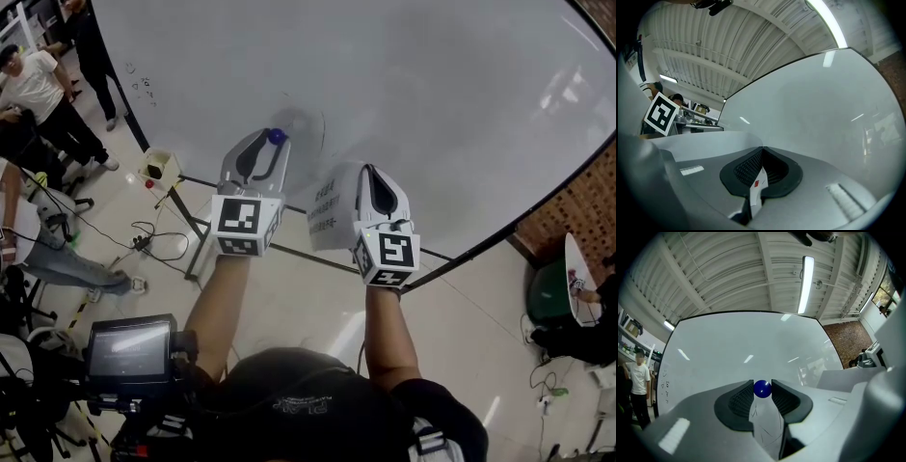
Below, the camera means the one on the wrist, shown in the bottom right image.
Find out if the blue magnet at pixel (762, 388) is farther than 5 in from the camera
no
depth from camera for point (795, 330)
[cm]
38.3
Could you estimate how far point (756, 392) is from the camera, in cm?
9.3
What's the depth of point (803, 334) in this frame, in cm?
37.7
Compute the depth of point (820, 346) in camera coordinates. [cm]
35.2
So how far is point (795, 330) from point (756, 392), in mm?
397
